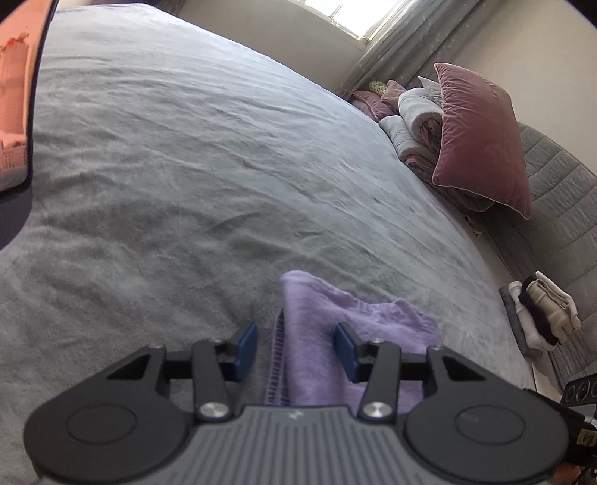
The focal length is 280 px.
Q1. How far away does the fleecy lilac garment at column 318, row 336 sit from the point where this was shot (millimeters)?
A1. 150 millimeters or so.

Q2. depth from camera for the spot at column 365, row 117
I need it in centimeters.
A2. About 125.2 centimeters from the camera.

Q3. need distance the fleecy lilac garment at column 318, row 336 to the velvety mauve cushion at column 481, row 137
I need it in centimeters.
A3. I'd say 97.3 centimeters.

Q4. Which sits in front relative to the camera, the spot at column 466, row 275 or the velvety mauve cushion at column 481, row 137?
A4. It looks like the spot at column 466, row 275 is nearer.

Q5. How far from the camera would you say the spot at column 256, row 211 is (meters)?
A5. Close to 0.234 meters.

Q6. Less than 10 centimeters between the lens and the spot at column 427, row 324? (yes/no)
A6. No

